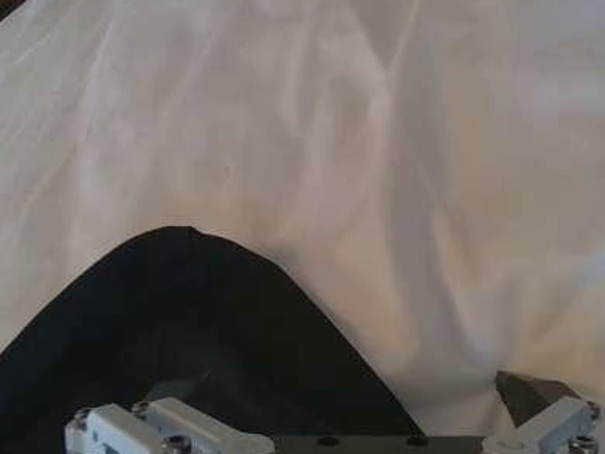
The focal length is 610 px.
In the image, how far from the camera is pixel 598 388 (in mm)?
164

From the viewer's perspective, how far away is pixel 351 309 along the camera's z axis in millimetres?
240

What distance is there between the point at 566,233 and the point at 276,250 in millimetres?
135

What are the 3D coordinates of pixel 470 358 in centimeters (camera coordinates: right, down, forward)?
(5.5, 4.3, 19.4)

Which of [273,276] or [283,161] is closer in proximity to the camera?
[273,276]

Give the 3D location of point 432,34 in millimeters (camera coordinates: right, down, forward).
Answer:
(68, -101, 319)

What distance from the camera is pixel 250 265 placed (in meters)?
0.279

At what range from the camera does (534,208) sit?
0.216m

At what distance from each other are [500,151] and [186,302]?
0.519ft

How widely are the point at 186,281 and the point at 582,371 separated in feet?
0.608

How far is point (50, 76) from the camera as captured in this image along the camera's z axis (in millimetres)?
713

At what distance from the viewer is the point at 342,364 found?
221mm

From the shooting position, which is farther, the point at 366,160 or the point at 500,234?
the point at 366,160

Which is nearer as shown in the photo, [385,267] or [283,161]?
[385,267]

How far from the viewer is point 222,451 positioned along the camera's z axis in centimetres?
12.5

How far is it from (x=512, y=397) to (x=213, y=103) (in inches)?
12.22

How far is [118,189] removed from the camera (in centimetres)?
42.3

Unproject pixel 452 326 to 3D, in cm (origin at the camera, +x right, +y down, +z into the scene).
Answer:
(5.2, 3.4, 20.7)

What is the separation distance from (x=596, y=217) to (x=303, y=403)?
12.1cm

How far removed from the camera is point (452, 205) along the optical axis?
241 mm

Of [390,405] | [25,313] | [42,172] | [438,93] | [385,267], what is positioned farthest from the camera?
[42,172]

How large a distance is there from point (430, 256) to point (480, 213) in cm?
2.5

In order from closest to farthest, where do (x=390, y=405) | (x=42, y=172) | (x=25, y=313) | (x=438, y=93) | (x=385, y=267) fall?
1. (x=390, y=405)
2. (x=385, y=267)
3. (x=438, y=93)
4. (x=25, y=313)
5. (x=42, y=172)
